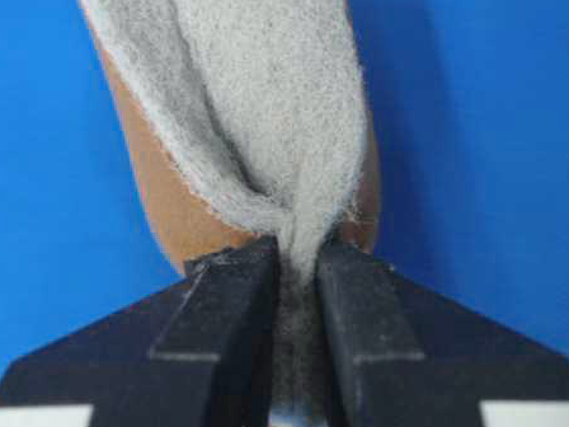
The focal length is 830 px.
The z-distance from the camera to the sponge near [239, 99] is 16.3 centimeters.
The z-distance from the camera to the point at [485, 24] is 20.8 centimeters.
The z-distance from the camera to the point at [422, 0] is 20.9 centimeters.
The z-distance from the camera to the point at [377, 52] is 20.5 centimeters.
